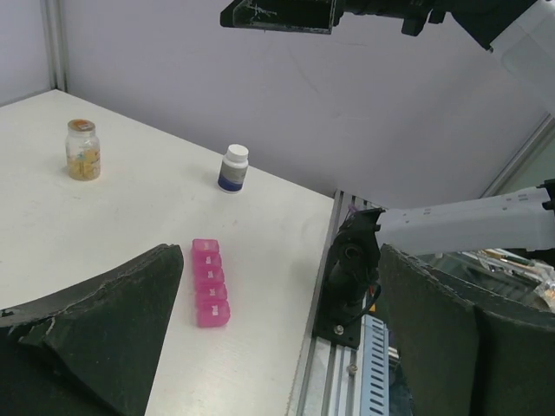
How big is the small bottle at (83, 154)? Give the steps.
Real size ≈ 10.1 cm
Edge pixels: (83, 120), (83, 179)
Size in pixels = 179 - 120 = 59 px
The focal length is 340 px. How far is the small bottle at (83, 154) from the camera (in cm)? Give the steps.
Depth = focal length * real size / size in pixels = 340 * 10.1 / 59 = 58.2 cm
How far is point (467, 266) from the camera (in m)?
0.724
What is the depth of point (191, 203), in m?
0.620
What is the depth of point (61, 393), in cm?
7.2
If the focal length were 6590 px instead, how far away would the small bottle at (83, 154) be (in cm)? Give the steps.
Depth = focal length * real size / size in pixels = 6590 * 10.1 / 59 = 1128.1 cm
